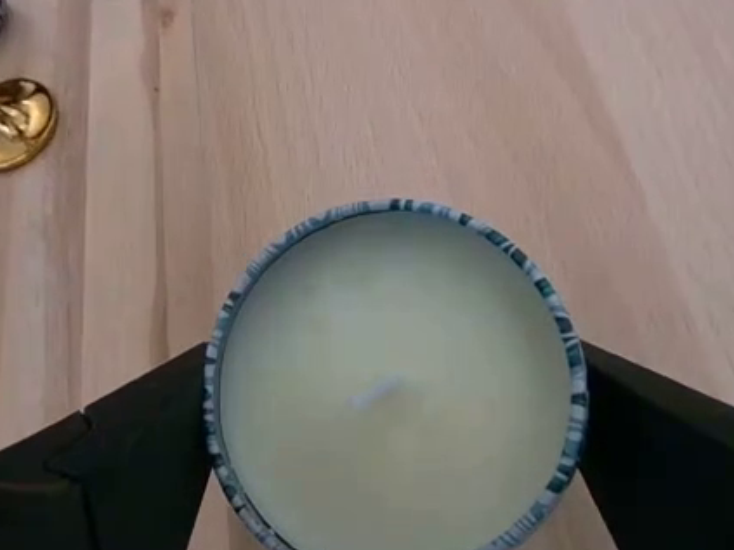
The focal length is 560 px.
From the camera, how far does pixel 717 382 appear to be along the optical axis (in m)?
0.12

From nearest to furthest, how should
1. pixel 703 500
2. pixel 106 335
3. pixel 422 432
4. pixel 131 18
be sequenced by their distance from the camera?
1. pixel 703 500
2. pixel 422 432
3. pixel 106 335
4. pixel 131 18

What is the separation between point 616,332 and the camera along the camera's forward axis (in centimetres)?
12.6

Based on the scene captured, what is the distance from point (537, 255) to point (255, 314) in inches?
2.77

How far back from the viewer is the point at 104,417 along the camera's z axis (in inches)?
2.75

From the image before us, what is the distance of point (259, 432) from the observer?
9.3cm

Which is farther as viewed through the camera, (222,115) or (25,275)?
(25,275)

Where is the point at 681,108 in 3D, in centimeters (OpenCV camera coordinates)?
(8.0, -4.2, 14.6)

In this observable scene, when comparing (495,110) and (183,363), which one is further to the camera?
(495,110)

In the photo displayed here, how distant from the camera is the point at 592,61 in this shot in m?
0.15

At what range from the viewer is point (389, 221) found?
98 millimetres

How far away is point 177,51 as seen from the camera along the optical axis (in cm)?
35.0

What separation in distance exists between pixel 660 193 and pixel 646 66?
0.04m

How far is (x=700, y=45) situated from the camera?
152 mm

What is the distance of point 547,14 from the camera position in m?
0.16

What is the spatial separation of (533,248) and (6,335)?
0.936ft

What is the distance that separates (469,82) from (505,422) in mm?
99

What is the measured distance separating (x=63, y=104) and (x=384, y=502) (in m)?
0.35

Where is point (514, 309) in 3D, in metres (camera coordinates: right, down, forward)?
(0.024, 0.006, 0.094)

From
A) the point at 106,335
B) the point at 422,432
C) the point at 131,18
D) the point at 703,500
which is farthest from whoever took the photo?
the point at 131,18

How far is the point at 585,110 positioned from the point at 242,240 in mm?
95

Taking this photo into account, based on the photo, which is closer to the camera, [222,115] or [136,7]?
[222,115]

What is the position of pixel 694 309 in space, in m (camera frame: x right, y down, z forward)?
(0.072, 0.008, 0.127)
